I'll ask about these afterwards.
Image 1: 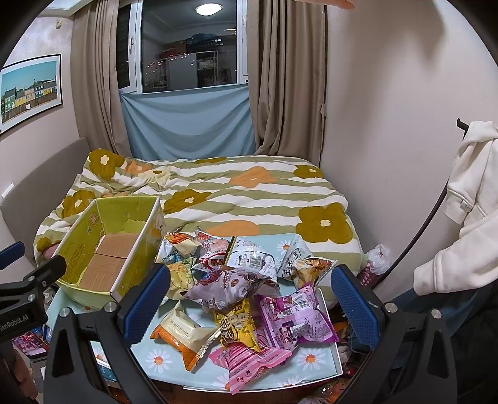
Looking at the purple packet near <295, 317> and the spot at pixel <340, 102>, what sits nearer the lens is the purple packet near <295, 317>.
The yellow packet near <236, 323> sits 0.251 meters from the camera.
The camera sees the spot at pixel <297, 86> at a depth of 1.207 meters.
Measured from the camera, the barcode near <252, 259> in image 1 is 0.381 meters away.
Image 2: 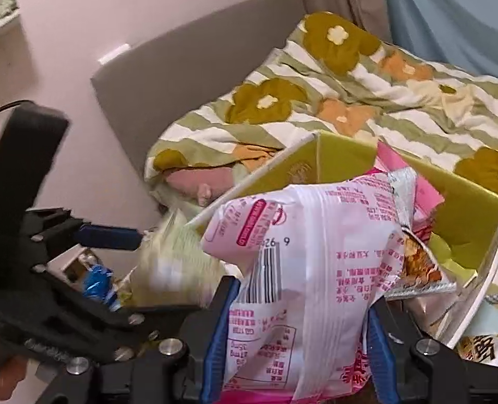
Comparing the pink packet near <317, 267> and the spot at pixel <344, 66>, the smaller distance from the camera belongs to the pink packet near <317, 267>.
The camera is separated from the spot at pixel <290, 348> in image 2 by 0.091 meters.
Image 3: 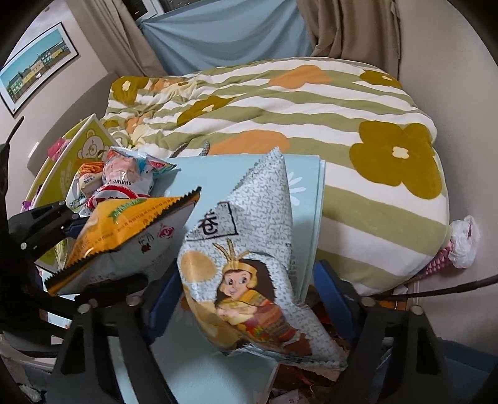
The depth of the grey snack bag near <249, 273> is 0.084 meters.
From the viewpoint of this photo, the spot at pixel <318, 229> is 0.158 meters away.
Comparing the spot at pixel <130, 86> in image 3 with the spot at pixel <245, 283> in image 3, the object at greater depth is the spot at pixel <130, 86> in image 3.
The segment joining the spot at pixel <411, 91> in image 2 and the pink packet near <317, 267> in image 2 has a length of 1.004 meters.
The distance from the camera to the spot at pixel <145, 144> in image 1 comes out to 1.538 meters.
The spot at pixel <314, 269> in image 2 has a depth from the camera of 0.091 meters.
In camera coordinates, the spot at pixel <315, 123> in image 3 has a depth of 0.491 meters.
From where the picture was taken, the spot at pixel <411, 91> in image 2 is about 0.883 meters away.
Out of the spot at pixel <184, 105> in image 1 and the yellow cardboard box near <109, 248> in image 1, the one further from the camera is the spot at pixel <184, 105> in image 1.
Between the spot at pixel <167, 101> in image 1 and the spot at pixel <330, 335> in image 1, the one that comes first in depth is the spot at pixel <330, 335> in image 1.
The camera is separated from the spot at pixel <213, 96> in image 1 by 1.372 meters.
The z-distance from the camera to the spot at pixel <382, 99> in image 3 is 0.463 meters.
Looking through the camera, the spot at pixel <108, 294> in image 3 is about 0.093 meters away.
